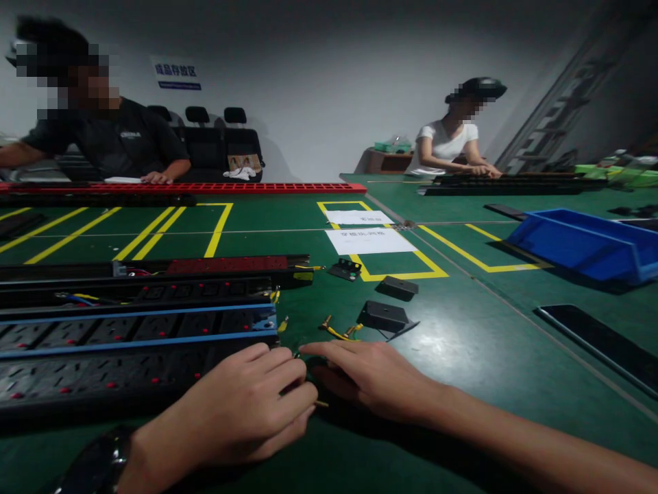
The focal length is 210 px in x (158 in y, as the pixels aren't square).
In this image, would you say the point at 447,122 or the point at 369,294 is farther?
the point at 447,122

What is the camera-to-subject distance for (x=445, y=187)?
3.434 ft

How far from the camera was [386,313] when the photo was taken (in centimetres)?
36.1

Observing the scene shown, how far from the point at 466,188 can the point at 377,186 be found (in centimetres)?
38.8

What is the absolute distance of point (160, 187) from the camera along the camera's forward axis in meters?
0.781

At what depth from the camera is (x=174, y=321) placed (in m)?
0.266

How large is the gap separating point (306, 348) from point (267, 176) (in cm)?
285.1

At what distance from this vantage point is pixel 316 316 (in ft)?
1.157

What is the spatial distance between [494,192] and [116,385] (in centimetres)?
149.7

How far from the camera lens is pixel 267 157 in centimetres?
251.9

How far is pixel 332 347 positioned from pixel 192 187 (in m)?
0.943

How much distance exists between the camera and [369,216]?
75.4 cm

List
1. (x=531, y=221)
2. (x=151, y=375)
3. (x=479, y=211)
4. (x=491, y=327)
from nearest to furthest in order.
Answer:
(x=151, y=375) → (x=491, y=327) → (x=531, y=221) → (x=479, y=211)

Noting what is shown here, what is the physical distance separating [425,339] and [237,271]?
337 millimetres

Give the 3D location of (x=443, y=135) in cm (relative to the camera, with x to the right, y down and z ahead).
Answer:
(68.4, -90.0, 141.6)

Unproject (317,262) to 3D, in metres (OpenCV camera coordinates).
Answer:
(-0.030, 0.047, 0.487)

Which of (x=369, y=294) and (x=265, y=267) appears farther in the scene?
(x=369, y=294)

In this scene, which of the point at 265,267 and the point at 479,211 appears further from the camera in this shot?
the point at 479,211

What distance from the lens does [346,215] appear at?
74.9 centimetres

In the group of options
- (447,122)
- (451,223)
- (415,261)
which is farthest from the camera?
(447,122)

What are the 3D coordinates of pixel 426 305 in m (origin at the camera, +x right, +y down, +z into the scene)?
(0.172, 0.140, 0.415)

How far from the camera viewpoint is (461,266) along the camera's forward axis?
543mm

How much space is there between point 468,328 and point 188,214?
811 millimetres
